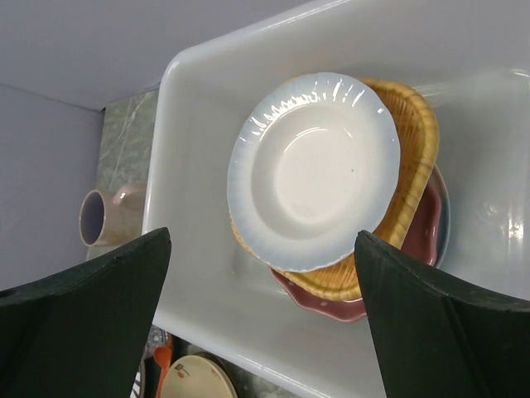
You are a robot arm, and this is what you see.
The camera sees the cream plate seen at 313,169 at a depth of 12.3 inches.
The cream plate seen at 313,169 is positioned to the gripper's right.
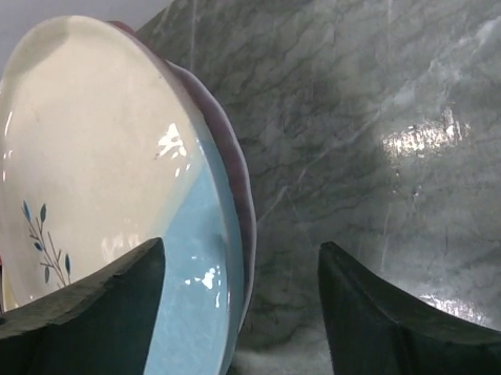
The camera sees the plate seen at 104,163 at a depth of 7.5 inches.
The plate seen at 104,163 is positioned to the gripper's left.
